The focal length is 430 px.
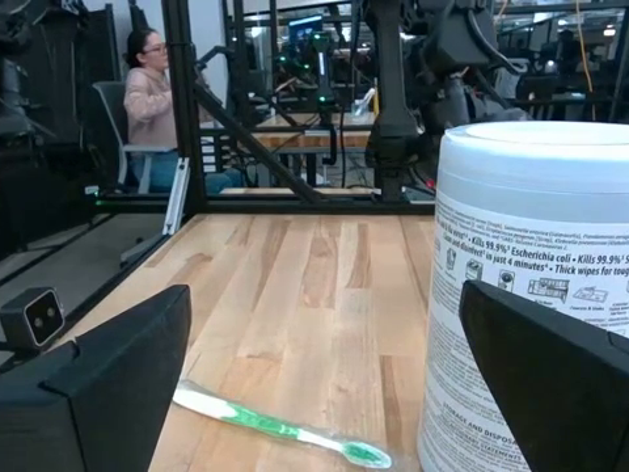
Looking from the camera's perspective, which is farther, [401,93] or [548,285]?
[401,93]

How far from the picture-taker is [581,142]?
0.176 m

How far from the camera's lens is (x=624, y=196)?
166mm

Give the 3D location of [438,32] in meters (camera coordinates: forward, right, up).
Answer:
(0.453, 0.131, 0.215)

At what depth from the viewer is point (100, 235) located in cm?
331.0

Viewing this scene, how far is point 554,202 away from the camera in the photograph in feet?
0.565

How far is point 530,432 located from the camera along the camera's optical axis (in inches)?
3.50

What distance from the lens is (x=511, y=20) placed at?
13.656ft

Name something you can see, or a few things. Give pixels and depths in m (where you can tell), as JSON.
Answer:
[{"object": "green toothbrush", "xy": [278, 422], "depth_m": 0.314}, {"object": "person", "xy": [151, 92]}]

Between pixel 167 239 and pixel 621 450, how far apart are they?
68.4 centimetres

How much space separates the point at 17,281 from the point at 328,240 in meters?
2.637

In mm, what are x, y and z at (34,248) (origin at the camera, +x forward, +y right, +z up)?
(3041, -2068, -93)

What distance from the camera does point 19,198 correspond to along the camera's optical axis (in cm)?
292.2

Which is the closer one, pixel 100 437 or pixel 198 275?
pixel 100 437

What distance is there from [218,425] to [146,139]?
220.7 centimetres

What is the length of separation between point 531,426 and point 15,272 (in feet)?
10.628

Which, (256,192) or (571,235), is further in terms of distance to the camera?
(256,192)

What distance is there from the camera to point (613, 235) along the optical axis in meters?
0.171
